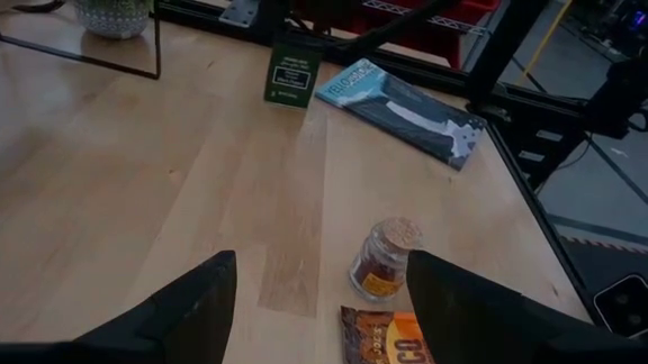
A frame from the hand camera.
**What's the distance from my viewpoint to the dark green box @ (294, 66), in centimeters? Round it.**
44 centimeters

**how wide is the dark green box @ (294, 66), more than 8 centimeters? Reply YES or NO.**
NO

